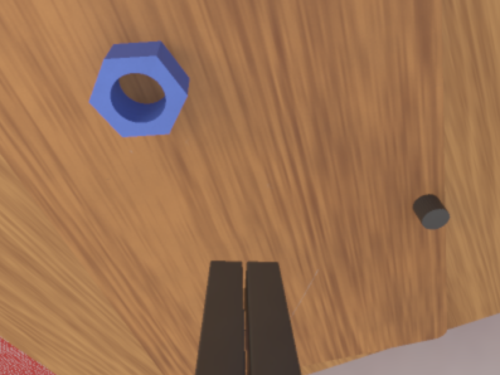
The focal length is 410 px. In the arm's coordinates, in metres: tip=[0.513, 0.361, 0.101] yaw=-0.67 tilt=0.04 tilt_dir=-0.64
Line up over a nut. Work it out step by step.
Nut: pixel (134, 111)
Spot straight below the gripper: (228, 85)
Error right in the image ≈ -0.046 m
Error up in the image ≈ -0.010 m
Image right, in the arm's axes = (cos(yaw), sin(yaw)) = (cos(-0.67), sin(-0.67)) = (0.784, -0.621)
Image up, in the arm's axes = (-sin(yaw), cos(yaw)) = (0.621, 0.784)
Move = error right × image right + error up × image up = -0.046 × (0.784, -0.621) + (-0.010) × (0.621, 0.784) = (-0.042, 0.021) m
Goal = tip + move = (0.513, 0.361) + (-0.042, 0.021) = (0.471, 0.382) m
Length of the move = √((-0.042)² + 0.021²) = 0.047 m
Already lined up (within 0.02 m)? 0.047 ≥ 0.02, so no
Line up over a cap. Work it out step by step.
Cap: pixel (431, 212)
Spot straight below the gripper: (228, 85)
Error right in the image ≈ 0.120 m
Error up in the image ≈ -0.071 m
Image right, in the arm's axes = (cos(yaw), sin(yaw)) = (cos(-0.67), sin(-0.67)) = (0.784, -0.621)
Image up, in the arm's axes = (-sin(yaw), cos(yaw)) = (0.621, 0.784)
Move = error right × image right + error up × image up = 0.120 × (0.784, -0.621) + (-0.071) × (0.621, 0.784) = (0.050, -0.130) m
Goal = tip + move = (0.513, 0.361) + (0.050, -0.130) = (0.563, 0.231) m
Length of the move = √(0.050² + (-0.130)²) = 0.139 m
Already lined up (within 0.02 m)? 0.139 ≥ 0.02, so no
